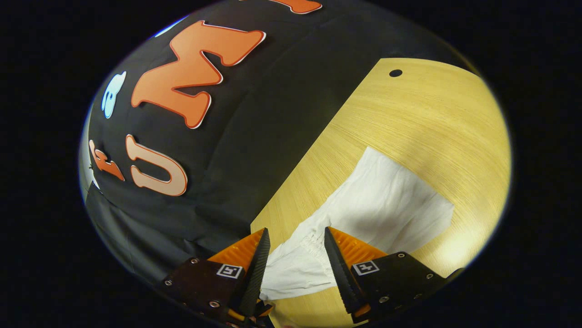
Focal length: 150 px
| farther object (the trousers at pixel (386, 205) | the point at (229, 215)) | the point at (229, 215) |
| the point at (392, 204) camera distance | 18.9 centimeters |
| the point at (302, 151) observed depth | 51.3 centimeters |
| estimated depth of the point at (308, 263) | 26.2 centimeters |
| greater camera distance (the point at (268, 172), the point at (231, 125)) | the point at (268, 172) |
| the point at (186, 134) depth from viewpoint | 33.2 centimeters |
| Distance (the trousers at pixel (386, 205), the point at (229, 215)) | 62.1 centimeters |
